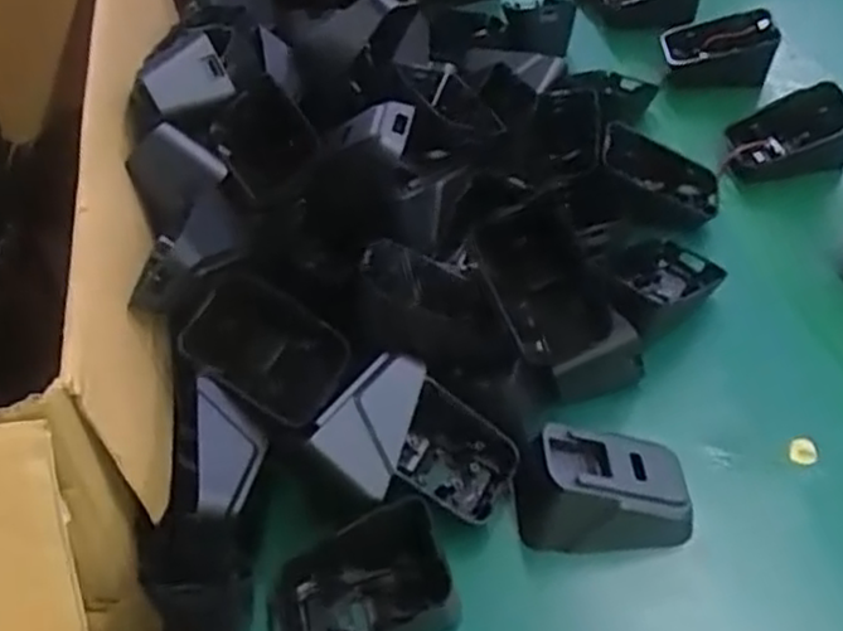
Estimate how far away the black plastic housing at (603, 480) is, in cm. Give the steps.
Endpoints: (513, 488), (688, 488)
Physical size ≈ 7.1 cm
Size in pixels = 688 - 513 = 175 px
Focal length ≈ 860 px
Distance = focal length · physical size / size in pixels = 860 · 7.1 / 175 = 34.9 cm
